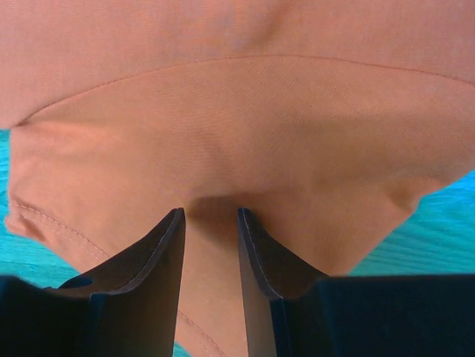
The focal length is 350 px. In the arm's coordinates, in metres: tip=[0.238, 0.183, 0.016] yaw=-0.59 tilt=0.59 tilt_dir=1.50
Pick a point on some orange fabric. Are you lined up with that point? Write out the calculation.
Orange fabric: pixel (313, 93)
Going straight down, the gripper lands at: (215, 211)
Gap right in the image ≈ 0.039 m
Gap up in the image ≈ 0.054 m
Image right, in the arm's axes = (cos(yaw), sin(yaw)) = (cos(-0.59), sin(-0.59)) = (0.831, -0.556)
Image up, in the arm's axes = (-sin(yaw), cos(yaw)) = (0.556, 0.831)
Move = gap right * image right + gap up * image up = 0.039 * (0.831, -0.556) + 0.054 * (0.556, 0.831) = (0.062, 0.023) m
Goal = tip + move = (0.238, 0.183) + (0.062, 0.023) = (0.300, 0.206) m
Length of the move = sqrt(0.062^2 + 0.023^2) = 0.066 m
Lined up (within 0.02 m)? 0.066 >= 0.02, so no
